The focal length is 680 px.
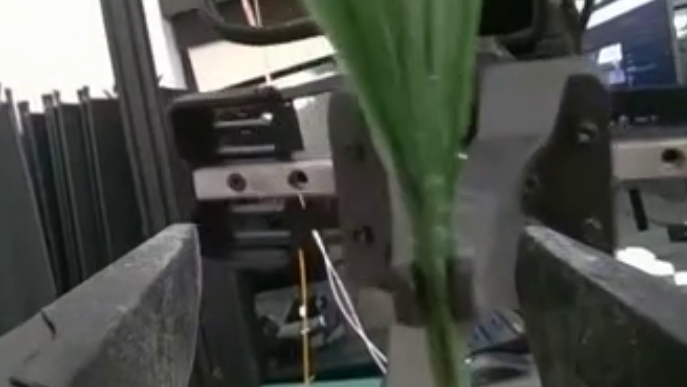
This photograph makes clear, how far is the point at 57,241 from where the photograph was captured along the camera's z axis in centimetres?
258.7

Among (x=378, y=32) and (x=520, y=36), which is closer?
(x=378, y=32)

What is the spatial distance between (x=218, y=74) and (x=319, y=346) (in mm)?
1555

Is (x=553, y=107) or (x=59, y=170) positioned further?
(x=59, y=170)

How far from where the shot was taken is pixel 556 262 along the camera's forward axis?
9.4 centimetres

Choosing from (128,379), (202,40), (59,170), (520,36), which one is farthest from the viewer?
(202,40)

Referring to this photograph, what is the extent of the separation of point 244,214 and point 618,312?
5.97 inches

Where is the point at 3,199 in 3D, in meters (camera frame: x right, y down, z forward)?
(-1.226, 0.024, 2.378)

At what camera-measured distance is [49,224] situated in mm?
2565

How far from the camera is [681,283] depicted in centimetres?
120.3

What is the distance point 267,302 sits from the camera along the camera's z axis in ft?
12.185

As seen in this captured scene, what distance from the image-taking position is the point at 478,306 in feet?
0.386

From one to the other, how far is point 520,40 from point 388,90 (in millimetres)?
109

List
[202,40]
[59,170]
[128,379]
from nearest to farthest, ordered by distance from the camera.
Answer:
[128,379] → [59,170] → [202,40]

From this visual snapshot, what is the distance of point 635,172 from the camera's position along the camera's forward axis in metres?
0.178

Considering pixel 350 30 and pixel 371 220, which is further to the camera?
pixel 371 220

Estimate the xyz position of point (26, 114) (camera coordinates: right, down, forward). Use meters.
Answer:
(-1.266, -0.315, 2.613)

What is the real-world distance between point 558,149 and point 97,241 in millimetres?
2745

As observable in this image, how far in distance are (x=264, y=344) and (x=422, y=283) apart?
372.4 cm

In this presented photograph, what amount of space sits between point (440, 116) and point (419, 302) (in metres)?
0.033

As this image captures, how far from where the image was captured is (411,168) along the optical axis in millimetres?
106

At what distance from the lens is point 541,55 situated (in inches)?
7.72

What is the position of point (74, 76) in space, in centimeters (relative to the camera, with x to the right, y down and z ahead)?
(-124.7, -54.1, 303.6)
